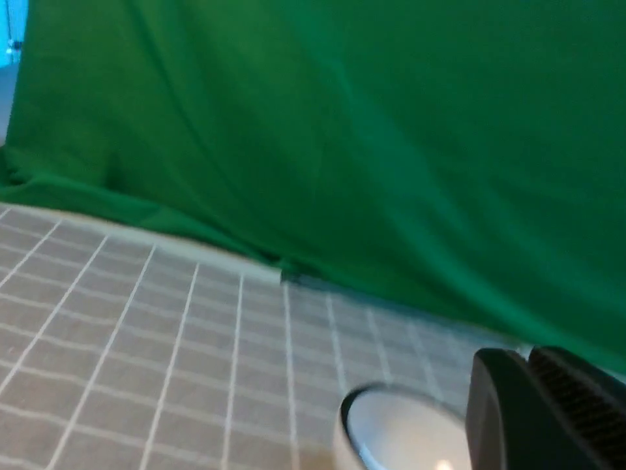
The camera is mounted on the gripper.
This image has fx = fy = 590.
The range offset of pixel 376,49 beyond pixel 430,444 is 0.219 m.
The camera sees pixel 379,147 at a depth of 0.648 m.
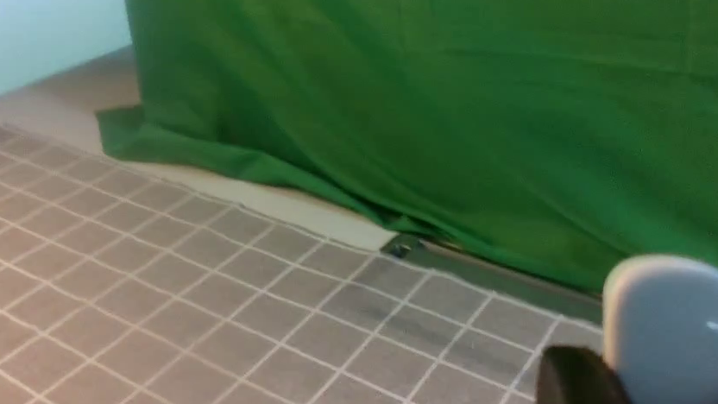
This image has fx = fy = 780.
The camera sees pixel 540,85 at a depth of 0.523 m.
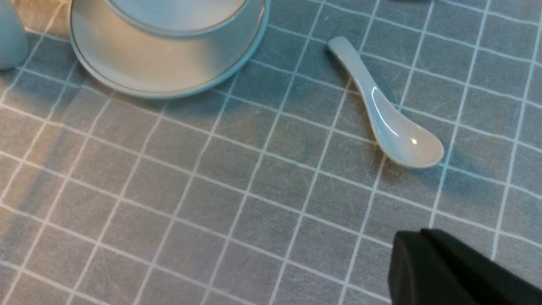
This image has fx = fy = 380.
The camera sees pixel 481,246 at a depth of 0.299 m.
